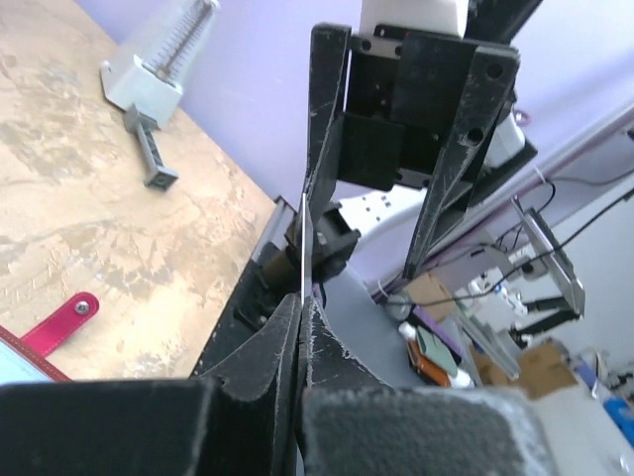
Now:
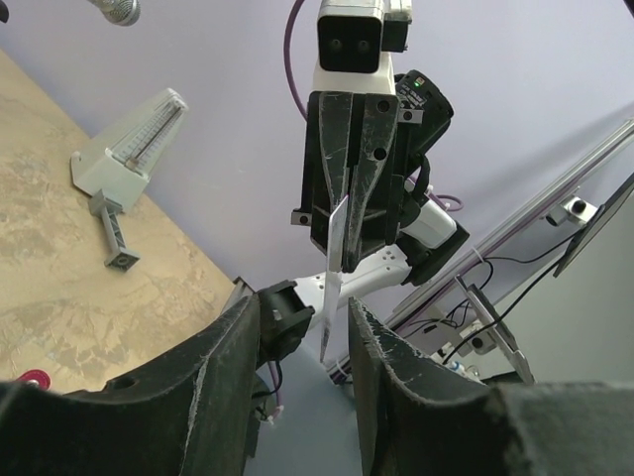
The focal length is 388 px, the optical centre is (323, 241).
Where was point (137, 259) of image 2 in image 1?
[176, 178]
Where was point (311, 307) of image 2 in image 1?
[357, 231]
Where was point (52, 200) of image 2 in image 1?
[86, 116]
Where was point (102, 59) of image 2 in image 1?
out of view
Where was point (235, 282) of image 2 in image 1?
[276, 201]
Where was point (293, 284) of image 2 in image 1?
[338, 206]
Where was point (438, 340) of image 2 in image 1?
[484, 264]
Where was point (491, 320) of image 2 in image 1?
[549, 248]
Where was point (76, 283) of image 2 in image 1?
[117, 203]
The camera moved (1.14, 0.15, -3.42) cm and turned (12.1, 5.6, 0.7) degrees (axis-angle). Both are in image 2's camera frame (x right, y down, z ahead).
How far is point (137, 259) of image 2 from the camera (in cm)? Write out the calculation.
Match in image 1: (176, 178)
Lens distortion: small
Corrected for the turn = (176, 178) rotated by (-12.1, -5.6, -0.7) degrees = (132, 262)
Disparity in x = 132 - 137 = -5 px, too small to triangulate
Depth: about 52.7 cm
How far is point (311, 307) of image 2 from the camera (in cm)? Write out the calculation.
Match in image 1: (357, 231)
Lens distortion: small
Corrected for the turn = (357, 231) rotated by (-12.1, -5.6, -0.7) degrees = (319, 314)
Disparity in x = 319 - 311 = 8 px, too small to triangulate
Depth: about 52.4 cm
